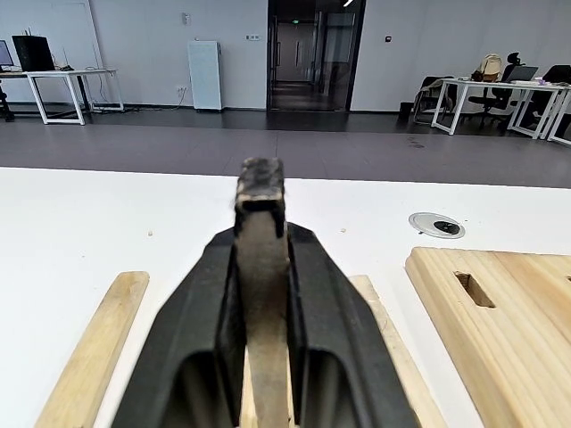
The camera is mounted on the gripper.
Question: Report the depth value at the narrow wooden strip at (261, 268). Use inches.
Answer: 2.7 inches

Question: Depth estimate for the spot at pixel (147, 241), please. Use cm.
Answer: 29.2 centimeters

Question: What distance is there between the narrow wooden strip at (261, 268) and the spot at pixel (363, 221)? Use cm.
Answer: 30.3 centimeters

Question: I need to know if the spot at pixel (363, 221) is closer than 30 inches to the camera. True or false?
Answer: true

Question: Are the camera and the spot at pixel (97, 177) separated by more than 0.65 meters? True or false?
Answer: false

